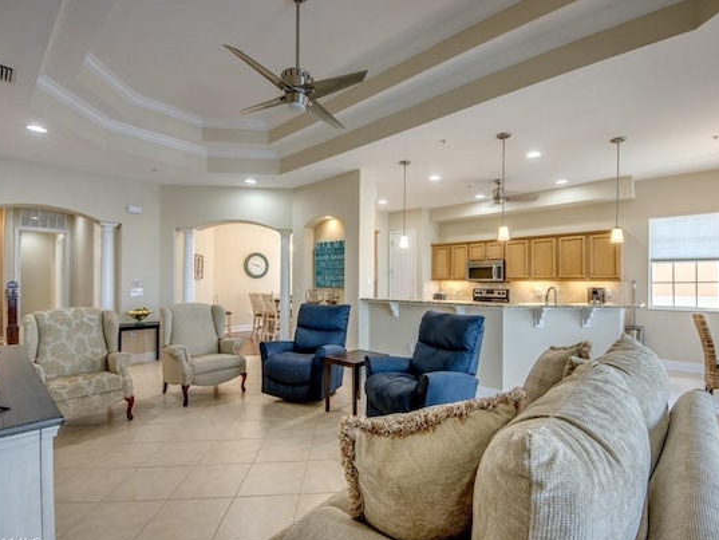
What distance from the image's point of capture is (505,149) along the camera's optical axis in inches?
178

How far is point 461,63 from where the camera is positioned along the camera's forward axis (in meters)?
3.31

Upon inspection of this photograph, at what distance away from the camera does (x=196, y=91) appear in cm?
460

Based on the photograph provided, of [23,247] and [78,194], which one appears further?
[23,247]

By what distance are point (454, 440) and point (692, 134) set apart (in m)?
4.85

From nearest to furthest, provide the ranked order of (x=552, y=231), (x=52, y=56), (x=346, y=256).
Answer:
(x=52, y=56) < (x=346, y=256) < (x=552, y=231)

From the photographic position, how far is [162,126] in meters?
5.16

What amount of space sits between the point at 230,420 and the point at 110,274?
12.3 feet

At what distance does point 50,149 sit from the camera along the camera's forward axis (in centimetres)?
474

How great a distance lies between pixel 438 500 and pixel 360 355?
3.09 meters

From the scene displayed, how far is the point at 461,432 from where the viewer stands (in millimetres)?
938

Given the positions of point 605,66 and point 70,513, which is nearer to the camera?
point 70,513

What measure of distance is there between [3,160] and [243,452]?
16.1 ft

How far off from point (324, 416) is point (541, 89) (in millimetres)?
3486

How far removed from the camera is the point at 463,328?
3.22 m

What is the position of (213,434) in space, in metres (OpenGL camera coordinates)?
(-1.24, -1.41, -3.36)

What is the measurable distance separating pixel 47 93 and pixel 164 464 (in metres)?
3.58

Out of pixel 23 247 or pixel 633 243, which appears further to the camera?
pixel 23 247

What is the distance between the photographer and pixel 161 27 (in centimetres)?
342

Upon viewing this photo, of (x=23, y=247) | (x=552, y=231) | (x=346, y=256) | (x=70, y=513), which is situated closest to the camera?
(x=70, y=513)

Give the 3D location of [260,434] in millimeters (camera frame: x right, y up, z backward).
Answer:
(-841, -1413, -3340)

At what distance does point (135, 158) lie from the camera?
5.11 metres

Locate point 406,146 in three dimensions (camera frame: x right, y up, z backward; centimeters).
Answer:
(55, 143, -447)
